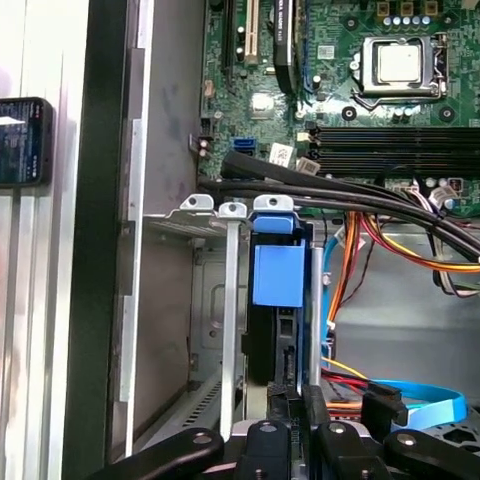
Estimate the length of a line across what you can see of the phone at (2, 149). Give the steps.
Real size ≈ 8.0 cm
Edge pixels: (2, 99), (2, 187)
Size in the image = 187 − 99 = 88 px
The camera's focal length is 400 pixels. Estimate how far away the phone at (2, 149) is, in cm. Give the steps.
Distance from the camera = focal length × real size / size in the image = 400 × 8.0 / 88 = 36.4 cm
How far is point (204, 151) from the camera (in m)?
0.32
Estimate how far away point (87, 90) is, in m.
0.17
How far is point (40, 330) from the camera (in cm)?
35.1
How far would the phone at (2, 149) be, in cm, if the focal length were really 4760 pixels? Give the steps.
Distance from the camera = focal length × real size / size in the image = 4760 × 8.0 / 88 = 432.7 cm
